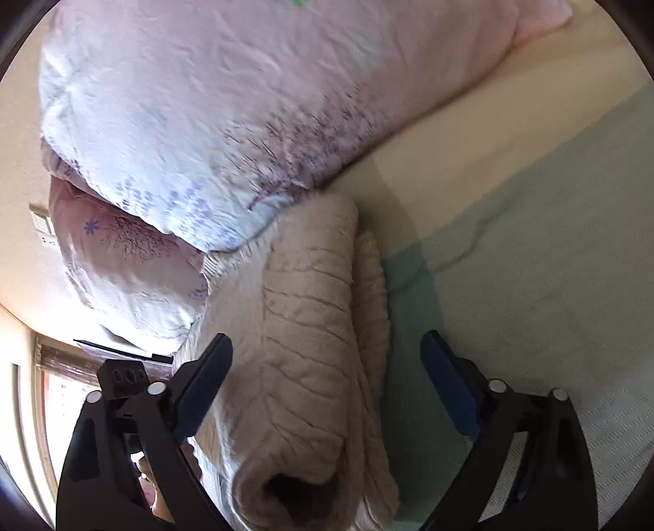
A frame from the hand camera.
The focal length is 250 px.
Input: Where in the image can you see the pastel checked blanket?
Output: (531,244)
